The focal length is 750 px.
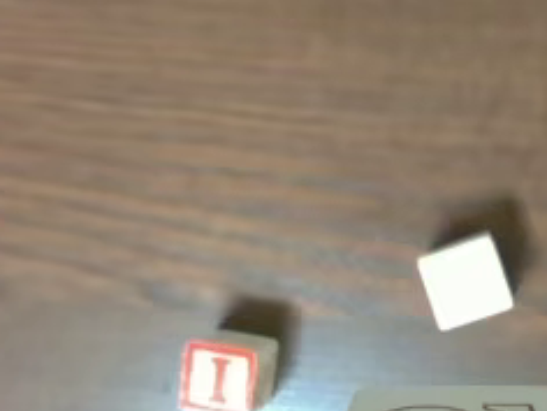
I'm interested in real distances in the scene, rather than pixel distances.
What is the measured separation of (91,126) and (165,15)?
5.9cm

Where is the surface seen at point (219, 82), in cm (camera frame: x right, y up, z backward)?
(-2.1, 5.3, -34.7)

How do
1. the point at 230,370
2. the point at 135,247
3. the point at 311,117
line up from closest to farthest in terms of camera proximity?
the point at 230,370, the point at 311,117, the point at 135,247

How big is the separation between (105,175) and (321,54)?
0.11m

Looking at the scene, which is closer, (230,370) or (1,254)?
(230,370)

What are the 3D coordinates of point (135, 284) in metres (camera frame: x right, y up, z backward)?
(-0.060, -0.036, -0.358)

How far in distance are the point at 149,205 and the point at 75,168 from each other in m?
0.04

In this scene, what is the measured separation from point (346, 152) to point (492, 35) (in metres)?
0.08

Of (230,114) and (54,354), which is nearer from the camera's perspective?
(230,114)

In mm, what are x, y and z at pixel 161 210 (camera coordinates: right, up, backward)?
(-48, -3, -355)

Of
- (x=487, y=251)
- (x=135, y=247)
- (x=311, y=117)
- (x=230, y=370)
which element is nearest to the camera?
(x=487, y=251)

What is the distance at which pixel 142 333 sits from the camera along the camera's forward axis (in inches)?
14.07

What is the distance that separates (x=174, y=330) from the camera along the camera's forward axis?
352 mm

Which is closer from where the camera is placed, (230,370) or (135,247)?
(230,370)

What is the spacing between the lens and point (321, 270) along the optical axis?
0.33m

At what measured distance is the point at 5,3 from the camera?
378 mm

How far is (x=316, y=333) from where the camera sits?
0.33 meters

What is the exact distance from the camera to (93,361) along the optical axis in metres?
0.36

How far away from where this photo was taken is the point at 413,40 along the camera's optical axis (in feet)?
1.05

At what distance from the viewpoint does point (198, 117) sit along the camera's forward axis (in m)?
0.35

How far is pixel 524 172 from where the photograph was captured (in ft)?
1.00

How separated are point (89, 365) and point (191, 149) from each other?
0.11 metres

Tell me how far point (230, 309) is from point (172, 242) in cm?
4.0
